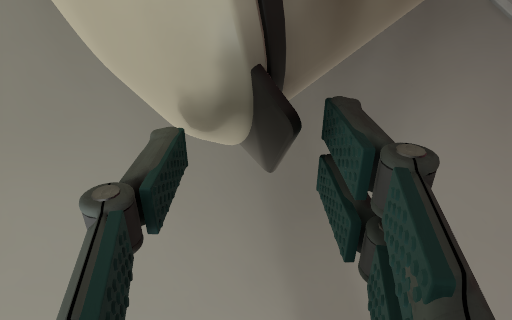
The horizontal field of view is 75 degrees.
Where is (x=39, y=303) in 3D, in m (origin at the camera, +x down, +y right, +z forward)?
(0.199, -0.300, 0.459)

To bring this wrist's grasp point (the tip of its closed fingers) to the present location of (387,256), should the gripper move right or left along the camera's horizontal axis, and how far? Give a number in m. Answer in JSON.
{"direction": "right", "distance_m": 0.037}

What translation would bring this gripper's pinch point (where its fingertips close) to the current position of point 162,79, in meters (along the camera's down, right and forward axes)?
(-0.035, -0.038, 0.007)

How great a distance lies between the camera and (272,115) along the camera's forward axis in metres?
0.125

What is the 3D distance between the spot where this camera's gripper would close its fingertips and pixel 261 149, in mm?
32

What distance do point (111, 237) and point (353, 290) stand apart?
50.0cm

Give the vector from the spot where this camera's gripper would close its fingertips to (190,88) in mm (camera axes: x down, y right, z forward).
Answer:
(-30, -25, -1)

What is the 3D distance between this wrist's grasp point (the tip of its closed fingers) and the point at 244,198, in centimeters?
40.5

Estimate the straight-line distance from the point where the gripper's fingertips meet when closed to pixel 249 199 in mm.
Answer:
405

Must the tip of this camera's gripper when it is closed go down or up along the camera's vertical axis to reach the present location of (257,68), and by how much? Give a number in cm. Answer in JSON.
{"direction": "up", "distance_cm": 3.4}

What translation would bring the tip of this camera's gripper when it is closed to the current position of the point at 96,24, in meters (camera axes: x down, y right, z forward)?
(-0.057, -0.064, 0.004)

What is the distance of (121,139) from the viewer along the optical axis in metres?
0.537

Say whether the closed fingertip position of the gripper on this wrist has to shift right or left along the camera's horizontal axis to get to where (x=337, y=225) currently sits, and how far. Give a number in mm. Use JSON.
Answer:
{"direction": "right", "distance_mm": 30}

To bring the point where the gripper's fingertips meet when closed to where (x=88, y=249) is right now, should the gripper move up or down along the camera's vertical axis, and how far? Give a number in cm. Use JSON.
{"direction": "down", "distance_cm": 1.9}

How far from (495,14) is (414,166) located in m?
0.827

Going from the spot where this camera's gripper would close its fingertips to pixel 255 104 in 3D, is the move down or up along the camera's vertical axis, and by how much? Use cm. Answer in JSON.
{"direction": "up", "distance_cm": 2.4}

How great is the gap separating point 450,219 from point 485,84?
0.286m

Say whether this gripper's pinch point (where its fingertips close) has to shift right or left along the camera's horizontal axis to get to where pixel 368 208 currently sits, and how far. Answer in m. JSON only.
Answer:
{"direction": "right", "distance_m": 0.039}

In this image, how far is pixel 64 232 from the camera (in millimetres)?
489

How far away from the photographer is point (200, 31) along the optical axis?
0.104 m
